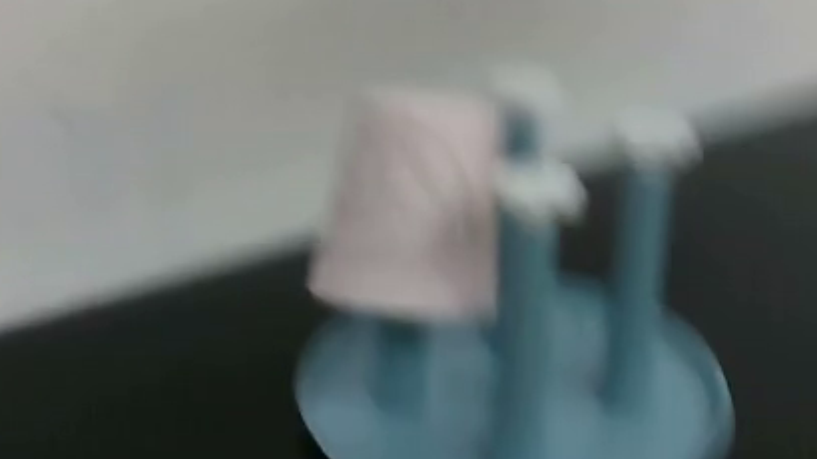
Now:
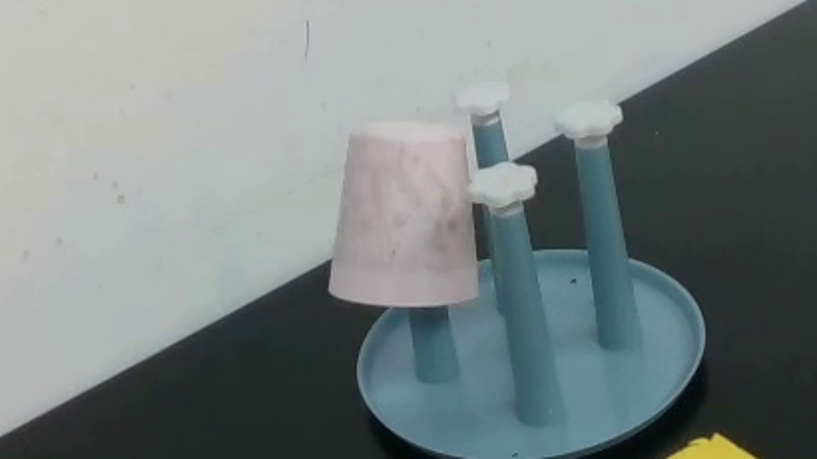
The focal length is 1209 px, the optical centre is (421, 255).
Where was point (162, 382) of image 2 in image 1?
[73, 345]
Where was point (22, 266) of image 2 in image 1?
out of view
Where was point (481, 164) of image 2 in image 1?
[500, 160]
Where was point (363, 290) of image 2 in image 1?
[330, 279]
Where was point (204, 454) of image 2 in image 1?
[100, 441]
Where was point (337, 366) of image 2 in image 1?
[283, 367]
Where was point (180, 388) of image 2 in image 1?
[92, 356]
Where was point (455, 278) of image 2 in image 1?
[445, 286]
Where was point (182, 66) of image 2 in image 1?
out of view
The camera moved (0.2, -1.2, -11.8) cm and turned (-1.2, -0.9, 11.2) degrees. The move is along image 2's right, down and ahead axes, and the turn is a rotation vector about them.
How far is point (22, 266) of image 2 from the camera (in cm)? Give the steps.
Match in image 1: out of view, so can't triangulate
Depth by eye: about 71.6 cm
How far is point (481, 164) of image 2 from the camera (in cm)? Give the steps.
Match in image 1: (500, 160)
Lens distortion: small
Without the rotation = (500, 160) rotated by (1.2, 0.9, -11.2) degrees = (497, 119)
Parallax in y = 119 - 164 = -45 px
Pixels from centre = 119 - 255 = -136 px
Depth = (focal length * move down - pixels from centre * move ahead) / parallax = (1209 * (-1.2) - (-136) * (-11.8)) / (-45) = (-1450.8 - 1604.8) / (-45) = -3055.6 / (-45) = 67.9 cm
